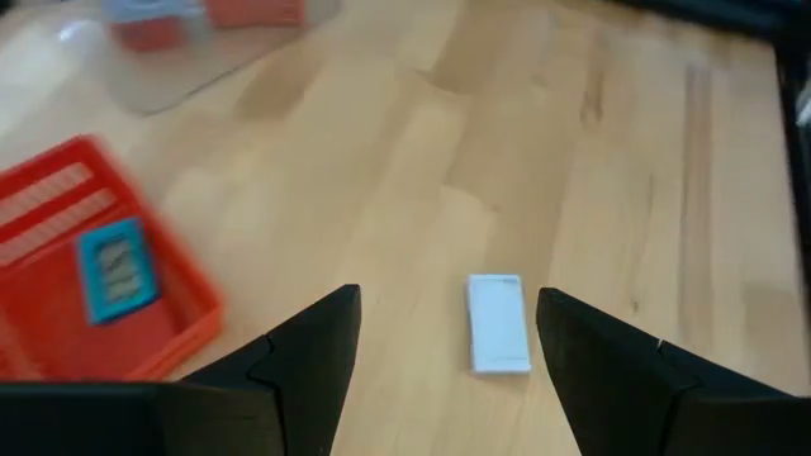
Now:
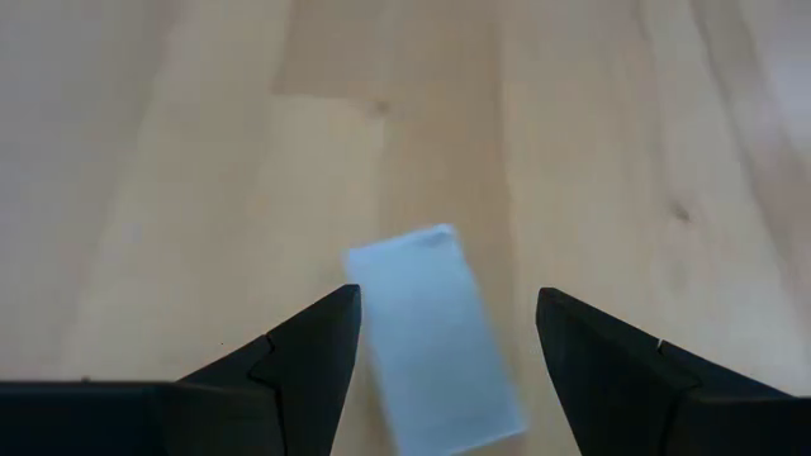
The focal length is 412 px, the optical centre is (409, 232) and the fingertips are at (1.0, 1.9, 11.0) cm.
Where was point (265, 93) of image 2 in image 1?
[437, 184]
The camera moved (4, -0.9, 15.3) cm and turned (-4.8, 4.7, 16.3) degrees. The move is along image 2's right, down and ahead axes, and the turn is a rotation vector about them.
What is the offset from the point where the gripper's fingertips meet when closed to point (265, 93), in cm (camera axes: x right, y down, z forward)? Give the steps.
Same point in image 1: (437, 184)
Lens distortion: small
Corrected for the turn = (437, 184) rotated by (4.8, -4.7, -16.3) degrees = (384, 148)
Shift in x = 384 − 265 = 119 px
Pixels from centre = 384 − 409 = -25 px
Depth = (focal length × move right − pixels from centre × move ahead) / shift = (412 × 4 − (-25) × 15.3) / 119 = (1648 − (-382.5)) / 119 = 2030.5 / 119 = 17.1 cm
Right of the camera = (x − centre x) × depth / focal length = (265 − 409) × 17.1 / 412 = -6.0 cm
Down from the camera = (y − centre y) × depth / focal length = (93 − 232) × 17.1 / 412 = -5.8 cm
From the fingertips = (right, down, depth) − fingertips = (-6.0, -5.8, 17.1) − (1.0, 1.9, 11.0) = (-7.0, -7.7, 6.1) cm
Is that point where the fingertips would close? no
